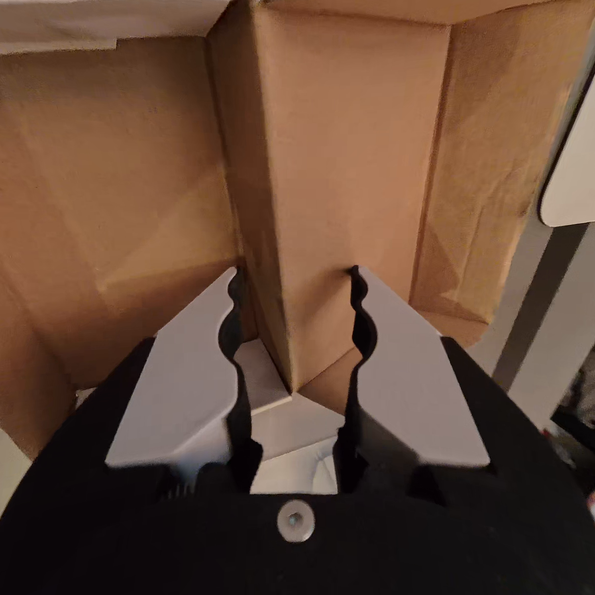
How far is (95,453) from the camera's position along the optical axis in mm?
62

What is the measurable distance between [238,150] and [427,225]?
0.355 feet

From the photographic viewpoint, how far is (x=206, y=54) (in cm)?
12.3

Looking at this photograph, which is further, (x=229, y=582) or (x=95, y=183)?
(x=95, y=183)

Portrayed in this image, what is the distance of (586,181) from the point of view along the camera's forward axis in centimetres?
24.3

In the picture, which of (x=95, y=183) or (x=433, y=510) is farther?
(x=95, y=183)

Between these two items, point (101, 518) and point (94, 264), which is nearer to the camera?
point (101, 518)

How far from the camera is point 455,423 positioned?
2.68 inches

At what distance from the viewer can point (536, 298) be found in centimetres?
30.6

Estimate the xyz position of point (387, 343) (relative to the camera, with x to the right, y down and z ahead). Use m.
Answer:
(0.026, 0.013, 0.090)

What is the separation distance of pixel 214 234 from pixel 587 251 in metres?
0.344

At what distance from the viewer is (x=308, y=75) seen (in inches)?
3.98

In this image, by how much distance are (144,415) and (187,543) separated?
0.100 ft

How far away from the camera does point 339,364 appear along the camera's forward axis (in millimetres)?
173

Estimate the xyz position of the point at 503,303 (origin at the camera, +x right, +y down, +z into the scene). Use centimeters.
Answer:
(18.6, 0.5, 28.9)

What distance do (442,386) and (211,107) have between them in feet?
0.441

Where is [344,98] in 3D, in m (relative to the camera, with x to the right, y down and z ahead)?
(0.017, -0.070, 0.113)

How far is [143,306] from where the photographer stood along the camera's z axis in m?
0.163

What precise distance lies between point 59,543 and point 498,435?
0.265 feet

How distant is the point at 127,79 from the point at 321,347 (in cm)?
13.5

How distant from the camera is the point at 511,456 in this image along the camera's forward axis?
0.204 ft
